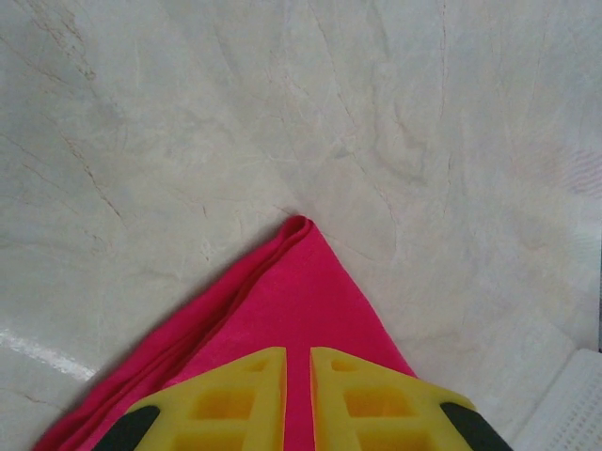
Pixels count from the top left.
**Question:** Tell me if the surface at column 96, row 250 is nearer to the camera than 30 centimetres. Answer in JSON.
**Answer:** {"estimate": true}

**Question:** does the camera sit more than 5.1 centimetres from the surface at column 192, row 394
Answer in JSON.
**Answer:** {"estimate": true}

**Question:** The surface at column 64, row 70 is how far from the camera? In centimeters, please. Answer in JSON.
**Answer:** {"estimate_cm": 13.9}

